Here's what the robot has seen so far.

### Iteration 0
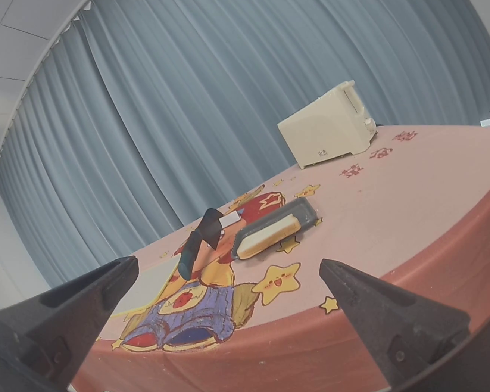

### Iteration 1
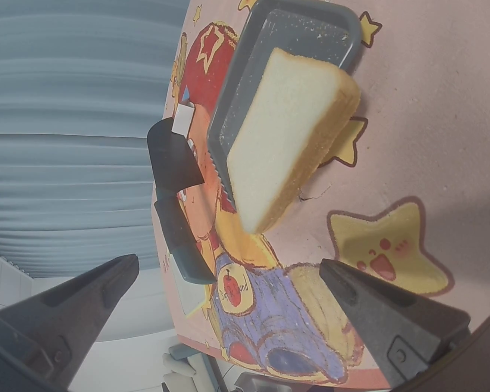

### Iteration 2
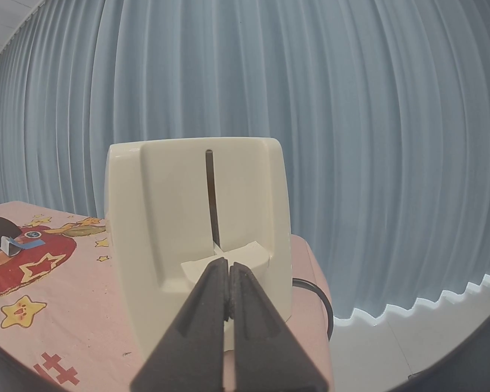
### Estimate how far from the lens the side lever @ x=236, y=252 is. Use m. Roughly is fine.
0.12 meters

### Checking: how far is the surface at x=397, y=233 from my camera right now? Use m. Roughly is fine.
0.80 meters

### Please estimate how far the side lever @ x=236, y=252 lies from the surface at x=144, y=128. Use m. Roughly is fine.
0.97 meters

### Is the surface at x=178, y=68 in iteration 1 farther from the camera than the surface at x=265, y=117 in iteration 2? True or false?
False

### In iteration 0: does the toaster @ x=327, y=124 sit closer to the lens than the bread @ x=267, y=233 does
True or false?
False

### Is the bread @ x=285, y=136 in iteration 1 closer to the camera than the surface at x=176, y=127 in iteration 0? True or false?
True

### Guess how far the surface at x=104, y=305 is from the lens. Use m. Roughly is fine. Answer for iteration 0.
0.07 meters

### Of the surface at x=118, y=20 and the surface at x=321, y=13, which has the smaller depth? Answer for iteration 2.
The surface at x=321, y=13

